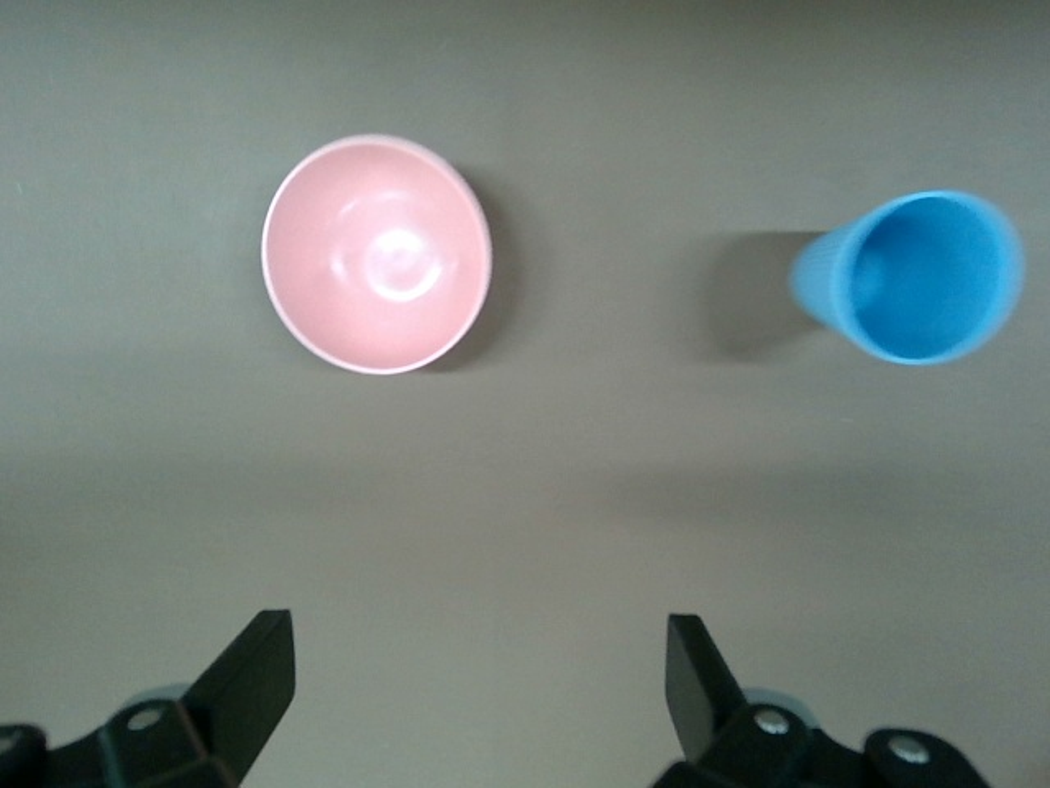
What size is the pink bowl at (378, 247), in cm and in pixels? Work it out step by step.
Real size ≈ 13.9 cm
Edge pixels: (376, 135), (376, 373)
Size in the image = 373 - 135 = 238 px
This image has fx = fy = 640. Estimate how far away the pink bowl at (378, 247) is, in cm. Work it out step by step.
Distance = focal length × real size / size in the image = 640 × 13.9 / 238 = 37.4 cm
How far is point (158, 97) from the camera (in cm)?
41.0
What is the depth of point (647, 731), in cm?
48.6
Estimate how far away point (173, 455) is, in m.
0.462
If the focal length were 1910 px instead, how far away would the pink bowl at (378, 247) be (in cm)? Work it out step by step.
Distance = focal length × real size / size in the image = 1910 × 13.9 / 238 = 111.6 cm
